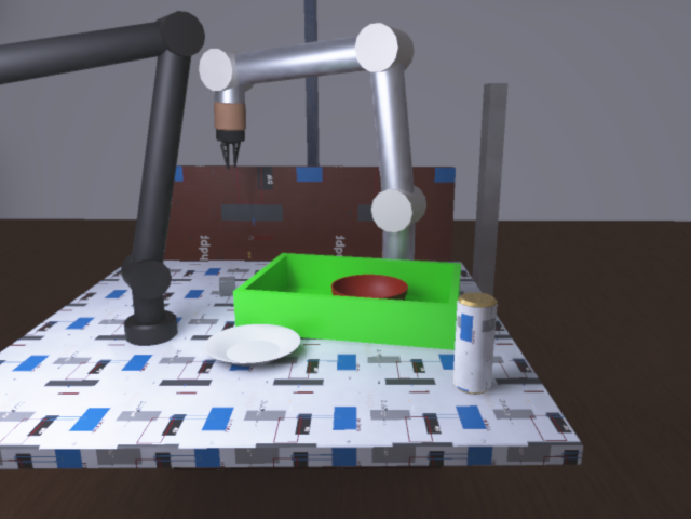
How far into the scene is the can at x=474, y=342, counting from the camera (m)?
Estimated at 0.755m.
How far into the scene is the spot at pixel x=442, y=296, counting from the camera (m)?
Estimated at 1.156m.
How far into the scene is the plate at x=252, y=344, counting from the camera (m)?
Estimated at 0.939m.
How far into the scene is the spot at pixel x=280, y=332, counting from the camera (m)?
Estimated at 0.958m.
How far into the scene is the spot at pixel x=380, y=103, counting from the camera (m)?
Estimated at 1.153m.
